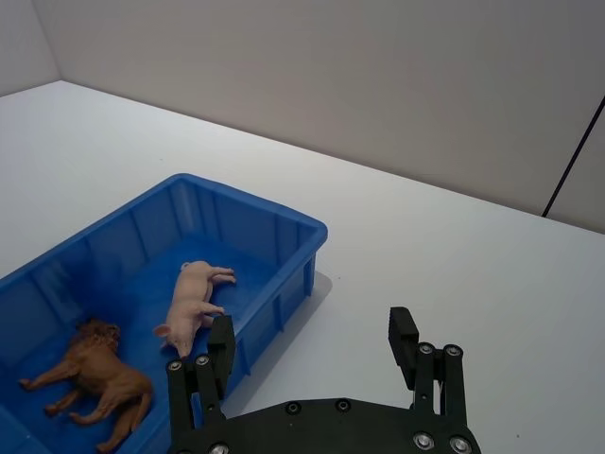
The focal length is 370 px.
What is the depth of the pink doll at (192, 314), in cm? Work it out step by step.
Actual size ≈ 8.2 cm
Edge pixels: (178, 352), (212, 266)
Apparent size = √((212 - 178)² + (352 - 266)²) = 92 px
Depth = focal length × actual size / apparent size = 370 × 8.2 / 92 = 33.0 cm
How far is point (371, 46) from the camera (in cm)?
45.2
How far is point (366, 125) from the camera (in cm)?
51.3
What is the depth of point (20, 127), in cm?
62.9
